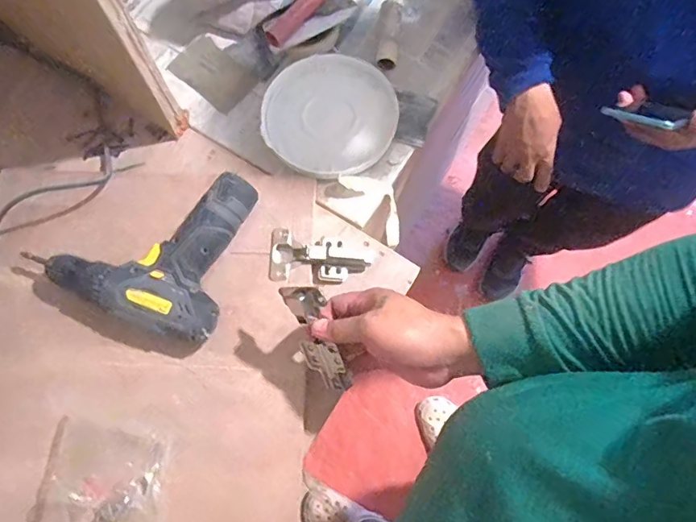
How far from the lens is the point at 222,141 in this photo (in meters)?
0.629

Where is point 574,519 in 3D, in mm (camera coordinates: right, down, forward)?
(115, 131, 248)

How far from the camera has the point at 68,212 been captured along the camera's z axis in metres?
0.582

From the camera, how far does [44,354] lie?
0.522m

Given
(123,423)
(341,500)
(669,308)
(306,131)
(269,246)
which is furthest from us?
(341,500)

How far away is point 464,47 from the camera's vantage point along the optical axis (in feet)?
2.275

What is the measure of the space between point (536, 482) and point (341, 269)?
1.098 feet

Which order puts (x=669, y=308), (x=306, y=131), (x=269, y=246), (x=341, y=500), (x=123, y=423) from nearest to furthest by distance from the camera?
(x=669, y=308) → (x=123, y=423) → (x=269, y=246) → (x=306, y=131) → (x=341, y=500)

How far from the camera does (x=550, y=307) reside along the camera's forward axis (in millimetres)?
388

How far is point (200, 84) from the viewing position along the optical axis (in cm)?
65.1

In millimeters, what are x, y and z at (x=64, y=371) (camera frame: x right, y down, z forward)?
(-300, 117, 516)

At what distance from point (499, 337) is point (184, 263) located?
1.059ft

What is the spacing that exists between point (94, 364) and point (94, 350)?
15 millimetres

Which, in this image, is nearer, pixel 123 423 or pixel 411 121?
pixel 123 423

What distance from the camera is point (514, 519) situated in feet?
0.882

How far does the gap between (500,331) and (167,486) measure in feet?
1.165

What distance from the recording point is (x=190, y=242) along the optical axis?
0.518 m

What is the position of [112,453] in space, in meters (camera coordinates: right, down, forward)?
(-0.232, 0.189, 0.482)

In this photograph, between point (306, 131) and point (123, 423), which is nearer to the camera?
point (123, 423)

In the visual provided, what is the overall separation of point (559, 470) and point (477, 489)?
5.4 centimetres

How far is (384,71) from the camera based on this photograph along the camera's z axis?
2.150 feet

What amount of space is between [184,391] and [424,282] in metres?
1.030
